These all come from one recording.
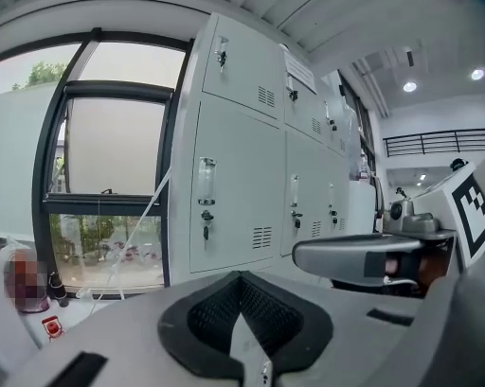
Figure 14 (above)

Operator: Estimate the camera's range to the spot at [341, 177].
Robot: 69 cm or so.
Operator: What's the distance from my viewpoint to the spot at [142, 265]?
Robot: I'd estimate 95 cm.
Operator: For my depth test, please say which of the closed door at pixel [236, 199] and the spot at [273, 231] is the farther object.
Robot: The spot at [273, 231] sits farther back.
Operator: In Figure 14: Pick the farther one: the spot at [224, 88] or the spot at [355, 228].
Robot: The spot at [355, 228], it's more distant.
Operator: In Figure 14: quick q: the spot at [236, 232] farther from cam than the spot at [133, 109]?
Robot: No
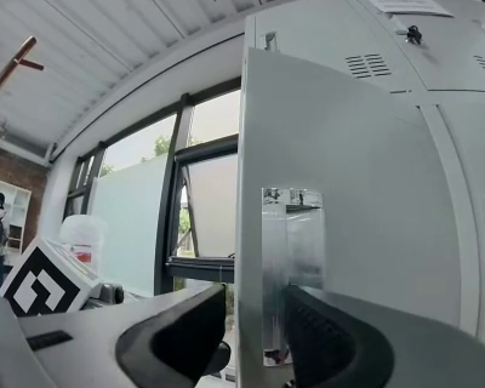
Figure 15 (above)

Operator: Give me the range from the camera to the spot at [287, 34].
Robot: It's 34 cm away.
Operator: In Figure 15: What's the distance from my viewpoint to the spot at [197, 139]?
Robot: 152 cm, roughly.
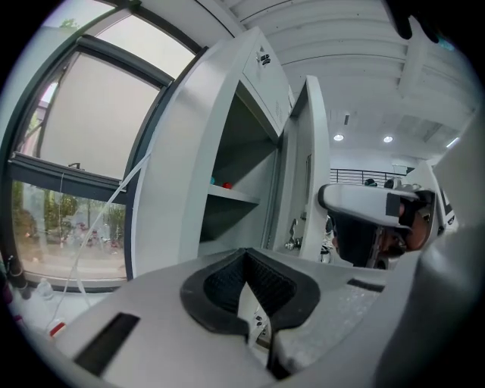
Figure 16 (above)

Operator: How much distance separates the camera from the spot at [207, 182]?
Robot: It's 15 cm away.
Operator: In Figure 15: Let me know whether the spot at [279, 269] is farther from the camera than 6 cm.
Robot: Yes
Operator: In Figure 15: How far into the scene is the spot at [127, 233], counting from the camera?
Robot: 155 cm or so.
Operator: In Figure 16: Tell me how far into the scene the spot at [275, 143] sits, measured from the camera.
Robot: That's 39 cm.
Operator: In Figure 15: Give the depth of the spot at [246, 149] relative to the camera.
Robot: About 12 cm.
